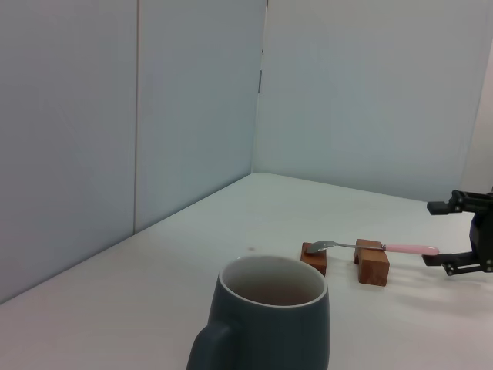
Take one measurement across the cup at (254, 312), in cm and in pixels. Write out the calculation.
Real size ≈ 8.1 cm
Edges: (209, 312), (328, 312)
Size in the image = 328 − 209 = 119 px
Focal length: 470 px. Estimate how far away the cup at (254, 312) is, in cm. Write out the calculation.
Distance = focal length × real size ÷ size in the image = 470 × 8.1 ÷ 119 = 32.0 cm
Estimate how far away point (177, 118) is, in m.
0.657
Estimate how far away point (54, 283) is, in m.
0.481
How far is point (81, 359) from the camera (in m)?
0.374
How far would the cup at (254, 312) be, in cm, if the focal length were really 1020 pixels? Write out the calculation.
Distance = focal length × real size ÷ size in the image = 1020 × 8.1 ÷ 119 = 69.4 cm
